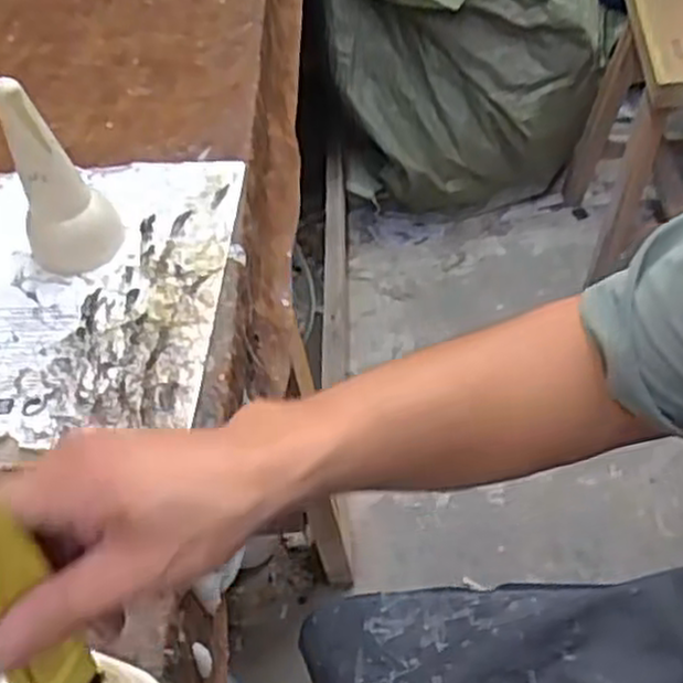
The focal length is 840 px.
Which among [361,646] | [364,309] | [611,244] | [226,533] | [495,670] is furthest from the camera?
[364,309]

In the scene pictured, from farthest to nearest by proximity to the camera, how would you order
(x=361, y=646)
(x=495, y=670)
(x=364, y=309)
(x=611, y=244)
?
(x=364, y=309) > (x=611, y=244) > (x=361, y=646) > (x=495, y=670)

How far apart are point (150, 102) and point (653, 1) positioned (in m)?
0.780

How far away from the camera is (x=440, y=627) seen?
628 mm

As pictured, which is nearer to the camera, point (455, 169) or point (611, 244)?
point (611, 244)

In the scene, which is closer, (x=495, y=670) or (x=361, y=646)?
(x=495, y=670)

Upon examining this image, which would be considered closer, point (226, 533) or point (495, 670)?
point (226, 533)

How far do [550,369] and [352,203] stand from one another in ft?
4.112

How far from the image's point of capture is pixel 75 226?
0.635 meters

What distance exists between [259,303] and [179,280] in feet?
0.284

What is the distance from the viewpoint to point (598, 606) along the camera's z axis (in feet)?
1.842

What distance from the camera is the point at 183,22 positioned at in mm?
866

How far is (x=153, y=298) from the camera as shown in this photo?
62.0 centimetres

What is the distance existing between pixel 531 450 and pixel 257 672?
0.810 m

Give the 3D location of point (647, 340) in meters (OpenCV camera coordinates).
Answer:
(0.144, 0.000, 0.388)

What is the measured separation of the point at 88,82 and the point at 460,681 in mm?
624

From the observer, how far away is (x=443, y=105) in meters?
1.434

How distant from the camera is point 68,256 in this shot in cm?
64.3

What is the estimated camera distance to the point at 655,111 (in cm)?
114.4

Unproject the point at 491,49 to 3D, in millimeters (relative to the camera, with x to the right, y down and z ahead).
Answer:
(241, -457, 1354)

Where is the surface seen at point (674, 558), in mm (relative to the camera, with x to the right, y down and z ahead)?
(477, 312, 1155)

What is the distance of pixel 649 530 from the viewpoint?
115.9cm

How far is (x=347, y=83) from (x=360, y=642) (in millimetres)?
1034
